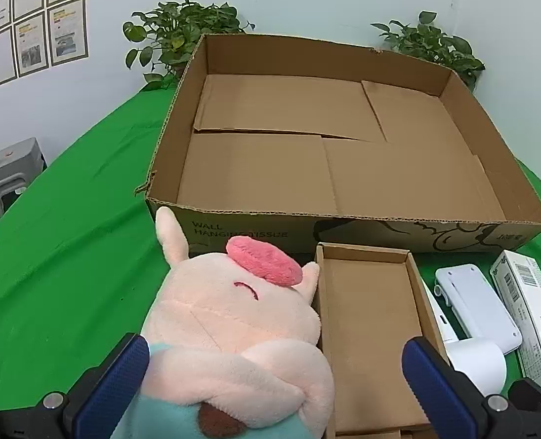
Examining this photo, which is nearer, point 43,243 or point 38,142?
point 43,243

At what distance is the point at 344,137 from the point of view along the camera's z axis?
37.9 centimetres

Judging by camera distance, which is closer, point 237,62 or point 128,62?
point 237,62

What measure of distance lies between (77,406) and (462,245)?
33.8cm

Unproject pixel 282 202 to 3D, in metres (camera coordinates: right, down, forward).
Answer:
(0.012, -0.017, 0.302)

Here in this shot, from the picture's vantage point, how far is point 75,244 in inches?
11.11

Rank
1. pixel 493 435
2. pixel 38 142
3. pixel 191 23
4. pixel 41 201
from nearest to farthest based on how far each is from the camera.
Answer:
pixel 493 435 < pixel 41 201 < pixel 191 23 < pixel 38 142

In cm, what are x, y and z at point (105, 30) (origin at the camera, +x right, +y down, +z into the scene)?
(-71.5, -84.8, 99.2)

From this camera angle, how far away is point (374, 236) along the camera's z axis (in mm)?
249

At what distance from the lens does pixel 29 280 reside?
0.237 metres

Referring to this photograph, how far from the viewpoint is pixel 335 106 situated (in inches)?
16.42

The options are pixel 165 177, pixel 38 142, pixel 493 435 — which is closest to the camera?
pixel 493 435

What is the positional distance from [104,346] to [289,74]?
0.453m

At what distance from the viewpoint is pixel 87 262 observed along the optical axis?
0.864 ft

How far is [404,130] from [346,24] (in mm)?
913

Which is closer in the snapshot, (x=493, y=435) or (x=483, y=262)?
(x=493, y=435)

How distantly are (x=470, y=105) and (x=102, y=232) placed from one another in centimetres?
57.9

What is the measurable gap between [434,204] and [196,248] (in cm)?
27.5

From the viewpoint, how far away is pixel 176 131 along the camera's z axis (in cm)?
30.2

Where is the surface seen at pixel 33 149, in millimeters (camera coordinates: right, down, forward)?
(-1060, -343, 1030)

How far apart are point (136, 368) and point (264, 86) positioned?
42.9cm

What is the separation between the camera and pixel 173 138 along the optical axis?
0.293 meters

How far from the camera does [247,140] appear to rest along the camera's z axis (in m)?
0.358
